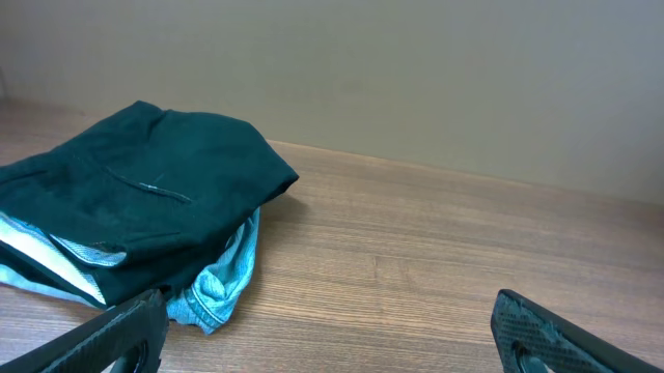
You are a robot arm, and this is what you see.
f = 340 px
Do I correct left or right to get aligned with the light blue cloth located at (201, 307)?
Should be left.
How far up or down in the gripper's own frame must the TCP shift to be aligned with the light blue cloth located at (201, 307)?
Shift 12.1 cm down.
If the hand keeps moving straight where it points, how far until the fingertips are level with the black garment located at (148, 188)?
That'd be 22.1 cm.
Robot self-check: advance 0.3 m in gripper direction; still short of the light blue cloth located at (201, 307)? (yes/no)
no
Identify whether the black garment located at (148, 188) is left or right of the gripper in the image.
left
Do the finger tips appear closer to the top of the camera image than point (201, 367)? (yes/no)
Yes.
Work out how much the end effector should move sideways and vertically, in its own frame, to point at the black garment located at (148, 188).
You'd move 17.8 cm left and 7.2 cm down.
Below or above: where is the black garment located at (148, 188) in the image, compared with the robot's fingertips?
The black garment located at (148, 188) appears above the robot's fingertips in the image.
